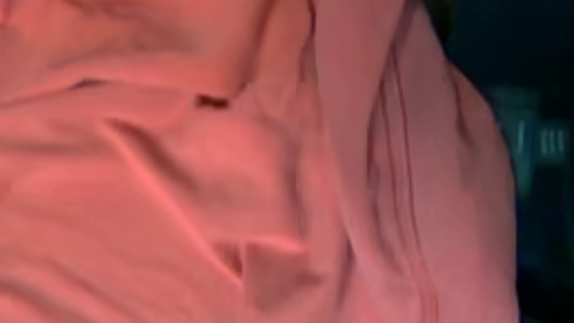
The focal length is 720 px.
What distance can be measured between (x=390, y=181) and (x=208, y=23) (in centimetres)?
11.0

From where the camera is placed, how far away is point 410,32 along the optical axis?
11.27 inches

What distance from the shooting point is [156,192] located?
0.306 m

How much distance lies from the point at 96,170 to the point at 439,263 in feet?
0.476

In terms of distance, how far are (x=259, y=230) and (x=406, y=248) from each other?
2.54 inches

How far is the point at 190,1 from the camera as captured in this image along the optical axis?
32.3cm

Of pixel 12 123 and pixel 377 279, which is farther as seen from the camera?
pixel 12 123

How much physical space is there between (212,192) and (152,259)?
0.125 feet

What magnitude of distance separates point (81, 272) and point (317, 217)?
0.336 ft

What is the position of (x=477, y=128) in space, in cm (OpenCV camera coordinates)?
(6.4, -1.1, 27.2)

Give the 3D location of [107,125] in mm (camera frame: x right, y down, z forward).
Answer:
(-79, -16, 311)

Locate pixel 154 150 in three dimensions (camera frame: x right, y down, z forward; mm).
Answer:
(-58, -5, 309)

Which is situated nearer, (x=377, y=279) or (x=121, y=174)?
(x=377, y=279)

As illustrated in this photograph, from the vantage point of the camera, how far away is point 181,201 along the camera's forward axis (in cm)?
30.5

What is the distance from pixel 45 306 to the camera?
294 millimetres

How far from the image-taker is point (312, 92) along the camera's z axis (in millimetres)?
316

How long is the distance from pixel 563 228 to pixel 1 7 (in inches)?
9.75

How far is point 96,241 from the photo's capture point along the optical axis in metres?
0.301

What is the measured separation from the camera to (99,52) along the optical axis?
0.318m

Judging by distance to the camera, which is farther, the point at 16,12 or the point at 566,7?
the point at 16,12

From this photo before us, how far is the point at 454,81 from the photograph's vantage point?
0.915ft
